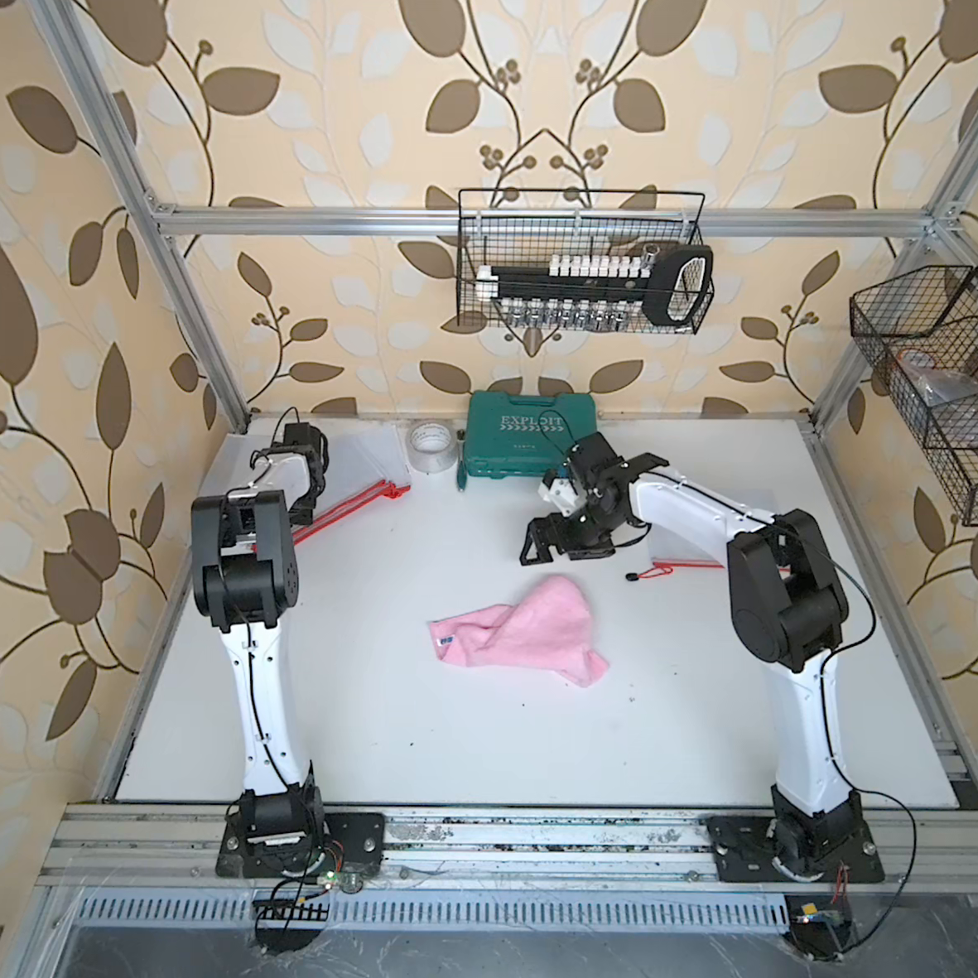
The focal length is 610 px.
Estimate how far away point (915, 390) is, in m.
0.734
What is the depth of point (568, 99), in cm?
81.6
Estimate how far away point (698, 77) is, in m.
0.796
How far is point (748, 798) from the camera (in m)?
0.796
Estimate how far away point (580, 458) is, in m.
0.856
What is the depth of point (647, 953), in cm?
69.4
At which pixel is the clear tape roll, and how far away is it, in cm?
(431, 446), 117.8 cm
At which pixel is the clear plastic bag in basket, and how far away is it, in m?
(965, 411), 0.713 m
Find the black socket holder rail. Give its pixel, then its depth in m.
(590, 291), 0.857 m
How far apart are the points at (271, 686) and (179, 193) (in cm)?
74.8
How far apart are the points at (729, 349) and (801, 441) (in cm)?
24.7
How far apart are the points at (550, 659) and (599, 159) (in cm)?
71.6
